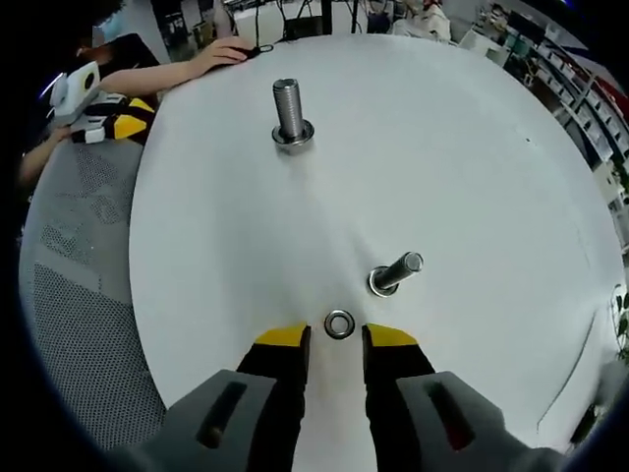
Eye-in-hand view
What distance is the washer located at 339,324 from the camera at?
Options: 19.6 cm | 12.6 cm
12.6 cm
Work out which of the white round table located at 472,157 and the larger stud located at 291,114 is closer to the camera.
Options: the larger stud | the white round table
the larger stud
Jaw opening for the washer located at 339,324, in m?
0.020 m
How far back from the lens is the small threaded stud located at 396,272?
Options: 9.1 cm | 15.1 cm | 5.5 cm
9.1 cm
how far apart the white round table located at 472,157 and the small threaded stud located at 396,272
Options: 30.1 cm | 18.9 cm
18.9 cm
